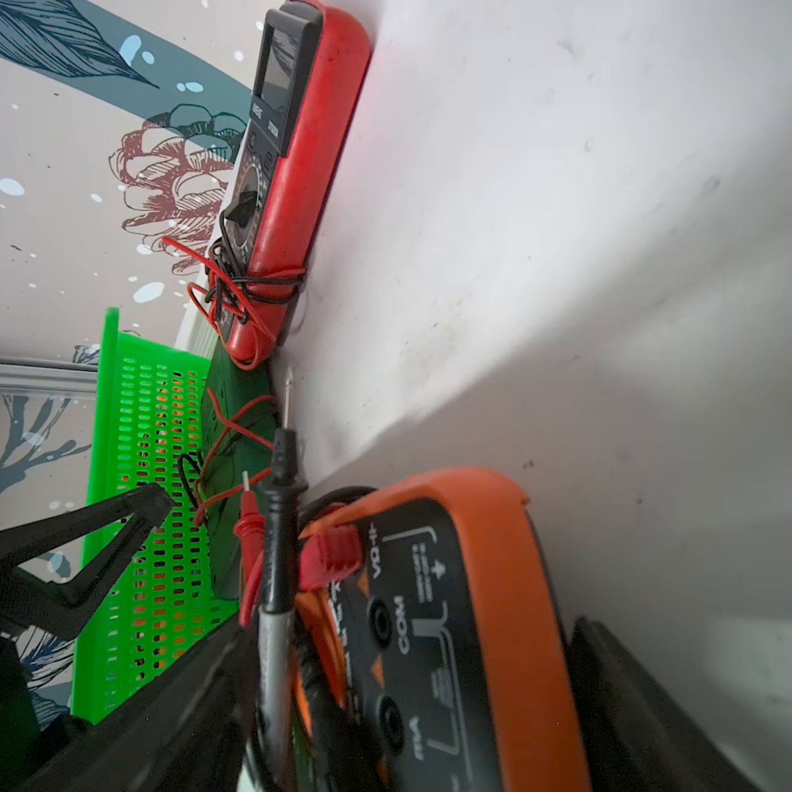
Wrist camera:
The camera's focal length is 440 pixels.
Prompt: Scanning this photo from bottom to top, which of the red multimeter @ column 315, row 45 or the orange multimeter @ column 451, row 688 do you reach last? Answer in JSON.
Response: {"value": "the red multimeter"}

Prompt: Which way, leftward or rightward in the camera's view, must the red multimeter @ column 315, row 45 be slid to knock into the orange multimeter @ column 451, row 688? Answer in JSON.
Response: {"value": "rightward"}

Prompt: Which border of the image, left or right, is farther from the green basket @ column 161, row 608? Answer in JSON.
Response: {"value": "right"}

Prompt: Which fits the blank to make this true, farther from or closer to: 'the red multimeter @ column 315, row 45 is ___ the camera than the orange multimeter @ column 451, row 688'? Answer in JSON.
Response: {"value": "farther from"}

Prompt: Of the two upright gridlines in a rule-of-thirds overlay, which one, right or left, is closer to the green basket @ column 161, row 608? Answer in JSON.
Response: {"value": "left"}

Prompt: In a top-to-bottom list of what's in the photo, would the red multimeter @ column 315, row 45 be placed ahead of the orange multimeter @ column 451, row 688? Answer in JSON.
Response: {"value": "yes"}

